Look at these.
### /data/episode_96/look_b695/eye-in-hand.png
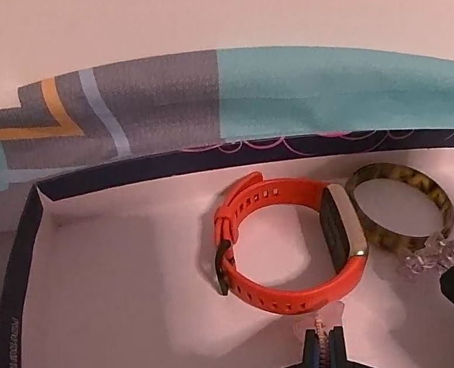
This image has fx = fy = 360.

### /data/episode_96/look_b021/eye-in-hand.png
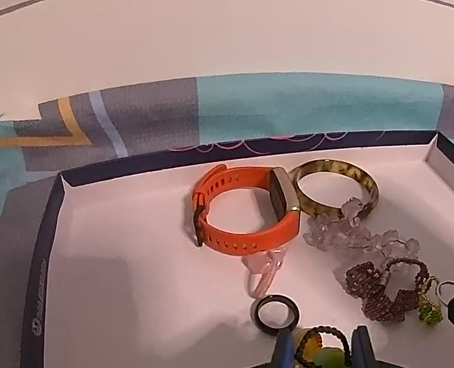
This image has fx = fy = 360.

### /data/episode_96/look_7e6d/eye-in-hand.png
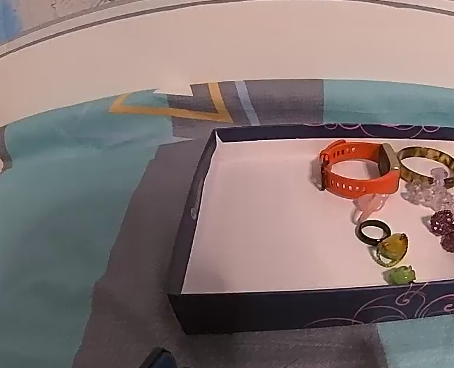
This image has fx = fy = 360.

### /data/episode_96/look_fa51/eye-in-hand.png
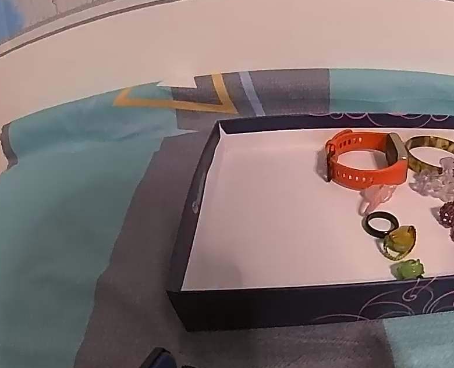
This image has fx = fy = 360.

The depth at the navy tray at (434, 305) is 148 mm.
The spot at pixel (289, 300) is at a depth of 153 mm.
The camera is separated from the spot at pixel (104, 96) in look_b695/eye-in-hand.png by 228 mm.
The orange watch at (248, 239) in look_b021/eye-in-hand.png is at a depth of 188 mm.
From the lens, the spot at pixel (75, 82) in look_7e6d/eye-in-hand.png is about 416 mm away.
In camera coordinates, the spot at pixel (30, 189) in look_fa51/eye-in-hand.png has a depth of 349 mm.
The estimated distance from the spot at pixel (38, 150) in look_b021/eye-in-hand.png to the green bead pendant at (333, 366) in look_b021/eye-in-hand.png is 302 mm.
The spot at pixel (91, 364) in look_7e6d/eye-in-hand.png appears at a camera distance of 168 mm.
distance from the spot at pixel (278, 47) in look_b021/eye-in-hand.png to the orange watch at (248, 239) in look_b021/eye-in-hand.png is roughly 196 mm
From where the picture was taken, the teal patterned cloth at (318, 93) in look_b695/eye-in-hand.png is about 244 mm away.
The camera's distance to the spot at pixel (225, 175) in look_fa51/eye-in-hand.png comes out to 288 mm.
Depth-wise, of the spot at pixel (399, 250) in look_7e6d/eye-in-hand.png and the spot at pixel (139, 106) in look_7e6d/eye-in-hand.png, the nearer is the spot at pixel (399, 250) in look_7e6d/eye-in-hand.png.
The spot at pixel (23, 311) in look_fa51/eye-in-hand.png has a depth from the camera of 206 mm.
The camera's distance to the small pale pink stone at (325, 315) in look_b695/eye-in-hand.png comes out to 125 mm.
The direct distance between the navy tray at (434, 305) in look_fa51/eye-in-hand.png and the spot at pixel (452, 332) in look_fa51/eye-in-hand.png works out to 18 mm.
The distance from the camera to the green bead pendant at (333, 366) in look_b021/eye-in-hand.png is 112 mm.
